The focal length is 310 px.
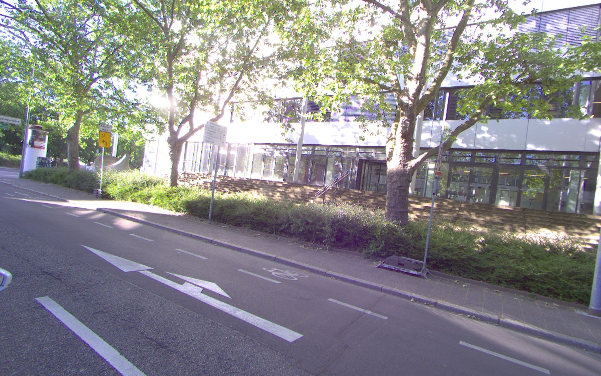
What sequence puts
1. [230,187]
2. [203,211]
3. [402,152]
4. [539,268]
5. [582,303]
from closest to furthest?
[582,303] < [539,268] < [402,152] < [203,211] < [230,187]

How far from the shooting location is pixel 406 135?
8551 millimetres

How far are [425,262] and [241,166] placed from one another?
114ft

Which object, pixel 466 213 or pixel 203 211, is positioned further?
pixel 466 213

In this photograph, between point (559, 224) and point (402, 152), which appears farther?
point (559, 224)

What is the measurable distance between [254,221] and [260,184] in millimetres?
10536

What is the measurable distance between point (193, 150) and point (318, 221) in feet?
85.7

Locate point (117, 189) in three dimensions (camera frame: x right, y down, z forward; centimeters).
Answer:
(-874, -31, 1464)

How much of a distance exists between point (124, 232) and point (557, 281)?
1031 centimetres

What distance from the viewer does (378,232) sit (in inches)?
324

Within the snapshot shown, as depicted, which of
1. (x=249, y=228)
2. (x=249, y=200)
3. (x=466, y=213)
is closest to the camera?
(x=249, y=228)

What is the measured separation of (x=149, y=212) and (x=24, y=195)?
6750mm

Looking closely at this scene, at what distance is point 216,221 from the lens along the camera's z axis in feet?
37.8

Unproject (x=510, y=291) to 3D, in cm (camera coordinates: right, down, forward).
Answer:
(447, 196, 660)

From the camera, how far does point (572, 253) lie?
284 inches

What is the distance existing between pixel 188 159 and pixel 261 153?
34.6 feet

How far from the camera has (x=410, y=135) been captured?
8.61 metres

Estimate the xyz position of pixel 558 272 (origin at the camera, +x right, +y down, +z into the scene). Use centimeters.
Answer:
(546, 155, 658)

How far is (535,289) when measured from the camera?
6.48 m

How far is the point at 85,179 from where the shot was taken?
16.9m

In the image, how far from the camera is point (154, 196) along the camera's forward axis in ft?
44.3

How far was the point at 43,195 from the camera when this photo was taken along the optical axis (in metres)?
14.7

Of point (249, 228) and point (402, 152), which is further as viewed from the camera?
point (249, 228)
